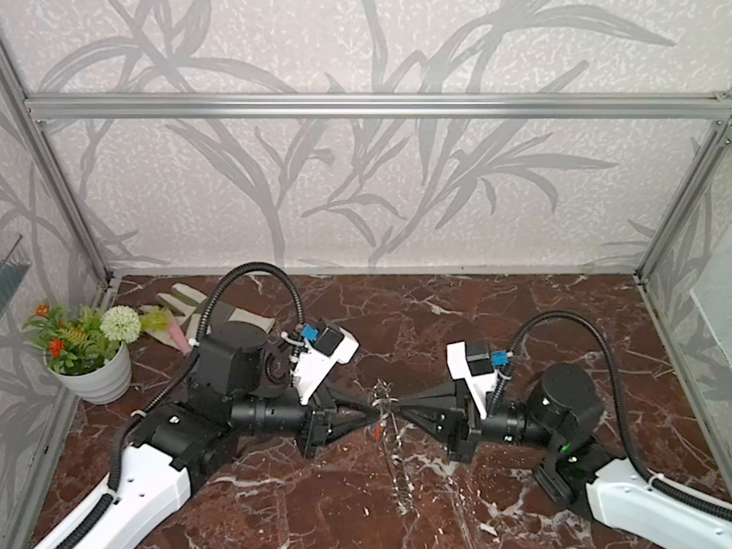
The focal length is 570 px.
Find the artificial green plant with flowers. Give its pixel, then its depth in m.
(78, 339), 0.884 m
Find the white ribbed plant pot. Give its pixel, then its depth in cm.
(107, 383), 97.8 cm
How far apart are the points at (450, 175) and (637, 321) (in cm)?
48.4
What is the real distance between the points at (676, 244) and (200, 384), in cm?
104.6
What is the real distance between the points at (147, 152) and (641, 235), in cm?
102.1
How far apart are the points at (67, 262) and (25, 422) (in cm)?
33.1
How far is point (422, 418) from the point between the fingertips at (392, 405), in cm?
4.2
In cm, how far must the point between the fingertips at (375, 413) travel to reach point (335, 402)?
6.9
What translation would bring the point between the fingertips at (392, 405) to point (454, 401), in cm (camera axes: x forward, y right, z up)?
-3.3, 7.0, 0.9
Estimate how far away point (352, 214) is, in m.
1.176
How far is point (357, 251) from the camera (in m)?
1.245
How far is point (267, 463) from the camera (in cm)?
95.8
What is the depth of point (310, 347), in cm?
63.0
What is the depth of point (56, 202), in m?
1.093
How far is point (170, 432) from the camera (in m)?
0.550
